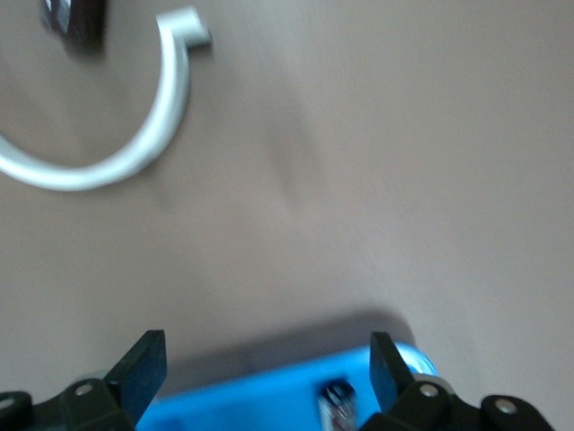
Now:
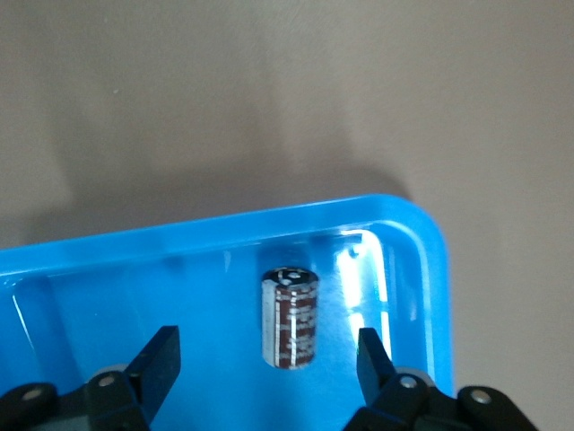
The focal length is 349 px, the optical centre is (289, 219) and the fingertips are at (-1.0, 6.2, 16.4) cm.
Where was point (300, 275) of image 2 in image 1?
[342, 390]
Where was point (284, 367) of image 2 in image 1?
out of view
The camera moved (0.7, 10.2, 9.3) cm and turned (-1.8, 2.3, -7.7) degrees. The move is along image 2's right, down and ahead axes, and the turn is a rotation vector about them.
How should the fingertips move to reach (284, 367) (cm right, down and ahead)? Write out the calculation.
Match in image 1: out of view, so can't triangulate
Estimated depth: about 18.2 cm
Right of the camera = (x - centre x) * depth / focal length = (284 - 289) * 18.2 / 349 = -0.3 cm
Down from the camera = (y - centre y) * depth / focal length = (367 - 219) * 18.2 / 349 = 7.7 cm
From the fingertips = (right, down, depth) - fingertips = (-0.3, 7.7, 18.2) - (-1.0, 6.2, 16.4) = (0.7, 1.5, 1.8) cm
Between the fingers? no
